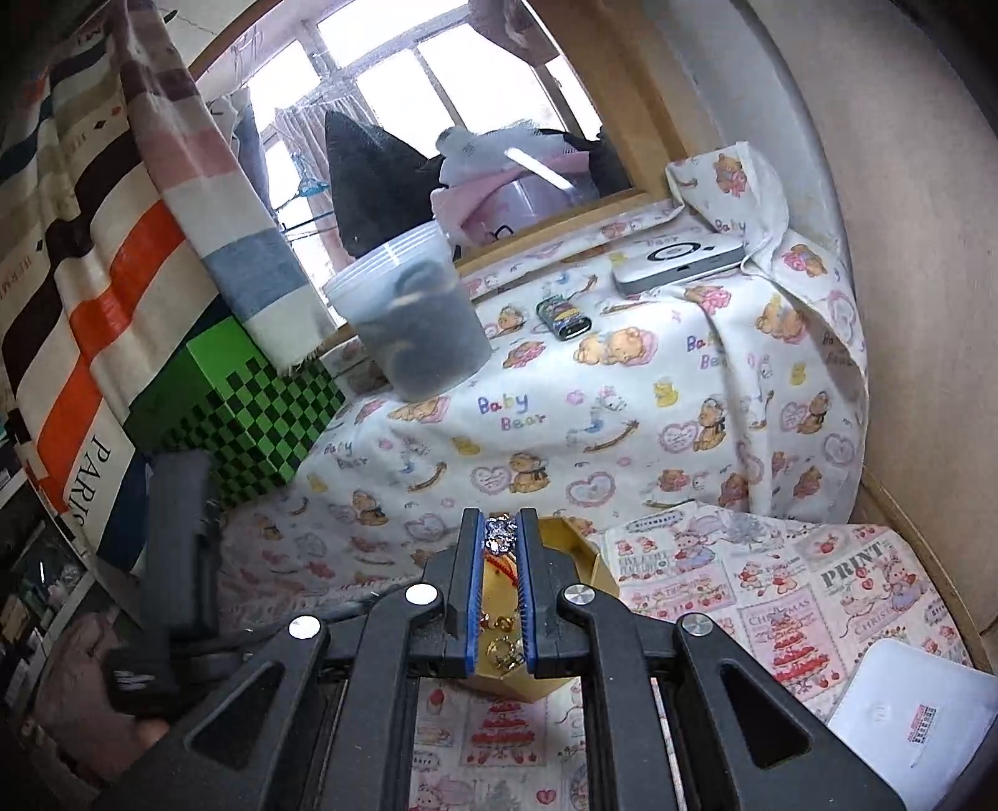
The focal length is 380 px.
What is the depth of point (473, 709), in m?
0.189
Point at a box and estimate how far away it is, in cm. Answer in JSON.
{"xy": [518, 685], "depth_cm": 16.8}
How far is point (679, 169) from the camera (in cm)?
23.2
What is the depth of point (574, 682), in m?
0.179
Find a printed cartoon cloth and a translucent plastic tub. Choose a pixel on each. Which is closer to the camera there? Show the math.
Printed cartoon cloth: at (805, 595), depth ~ 15.7 cm
Translucent plastic tub: at (403, 297), depth ~ 22.0 cm
Comparison: 15.7 < 22.0
Closer to the camera: printed cartoon cloth
